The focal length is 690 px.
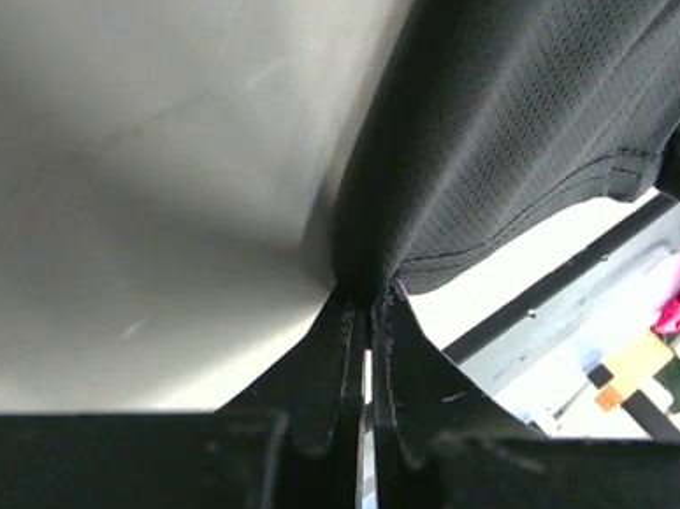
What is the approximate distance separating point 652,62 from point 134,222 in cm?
13.4

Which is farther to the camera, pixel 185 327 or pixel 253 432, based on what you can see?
pixel 185 327

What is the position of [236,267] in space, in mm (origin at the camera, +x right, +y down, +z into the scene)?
(-17, 2, 114)

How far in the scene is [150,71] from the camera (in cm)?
7.0

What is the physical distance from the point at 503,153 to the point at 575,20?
0.107 ft

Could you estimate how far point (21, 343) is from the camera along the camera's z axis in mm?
93

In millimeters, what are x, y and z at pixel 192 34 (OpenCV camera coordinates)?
(-15, -23, 70)

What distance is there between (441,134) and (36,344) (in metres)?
0.068

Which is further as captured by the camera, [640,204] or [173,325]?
[640,204]

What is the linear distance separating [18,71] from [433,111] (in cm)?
6.2

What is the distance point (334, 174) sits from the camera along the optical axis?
110 millimetres

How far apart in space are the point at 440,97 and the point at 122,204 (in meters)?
0.050

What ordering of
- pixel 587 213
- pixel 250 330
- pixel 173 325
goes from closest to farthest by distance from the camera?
pixel 173 325 < pixel 250 330 < pixel 587 213

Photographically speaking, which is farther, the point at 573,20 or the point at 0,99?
the point at 573,20

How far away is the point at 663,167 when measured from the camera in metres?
0.254

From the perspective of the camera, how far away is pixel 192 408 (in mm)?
149

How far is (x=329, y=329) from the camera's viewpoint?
114mm

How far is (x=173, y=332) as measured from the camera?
11.8 centimetres

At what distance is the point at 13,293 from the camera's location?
0.276 feet

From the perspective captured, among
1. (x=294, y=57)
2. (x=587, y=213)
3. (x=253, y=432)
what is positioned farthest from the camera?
(x=587, y=213)

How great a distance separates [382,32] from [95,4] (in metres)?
0.041

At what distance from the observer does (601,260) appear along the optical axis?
1.094 ft

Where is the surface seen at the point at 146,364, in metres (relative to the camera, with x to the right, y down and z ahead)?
(-0.033, 0.019, 0.120)
